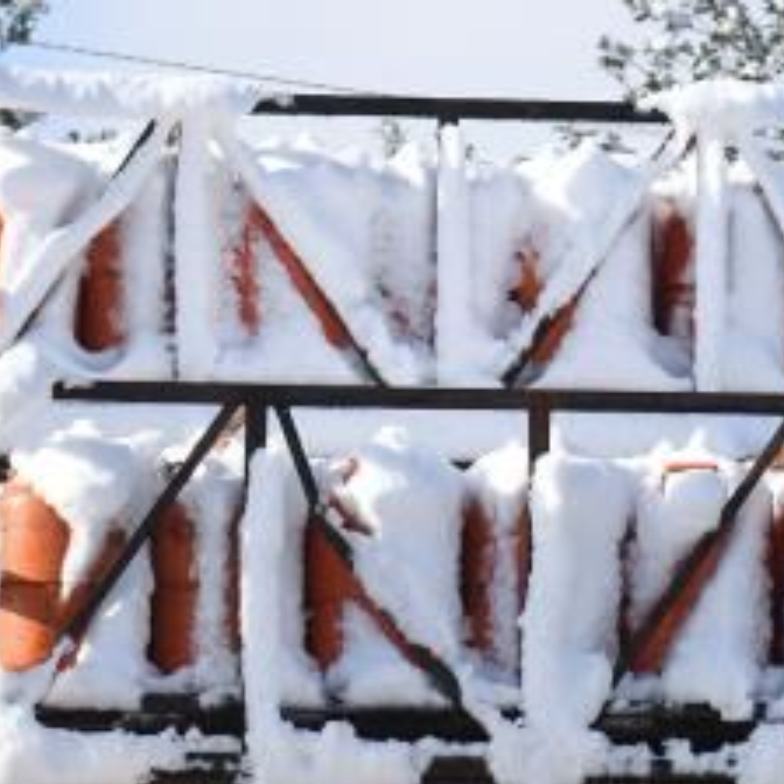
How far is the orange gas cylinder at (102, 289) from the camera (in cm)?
1227.3
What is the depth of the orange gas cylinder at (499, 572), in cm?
1163.8
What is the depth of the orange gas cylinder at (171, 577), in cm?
1155.4
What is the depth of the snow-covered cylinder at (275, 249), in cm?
1241.0
